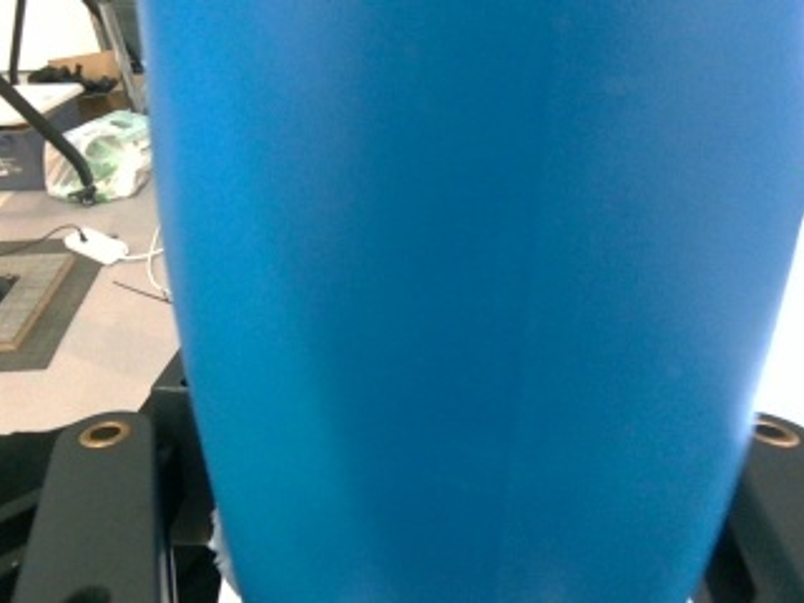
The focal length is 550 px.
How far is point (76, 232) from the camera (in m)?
1.908
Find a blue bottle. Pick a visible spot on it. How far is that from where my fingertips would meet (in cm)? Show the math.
Where the fingertips would meet: at (396, 332), depth ≈ 11.2 cm
Blue bottle: at (486, 184), depth ≈ 4.4 cm
Forward = object depth - fingertip depth = 4.4 - 11.2 = -6.8 cm
Right of the fingertips ≈ 0.2 cm
Down from the fingertips ≈ -1.6 cm
Straight-line distance = √(forward² + right² + down²) = √((-6.8)² + 0.2² + (-1.6)²) = 7.0 cm
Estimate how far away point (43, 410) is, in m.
1.278
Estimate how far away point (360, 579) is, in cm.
6.3
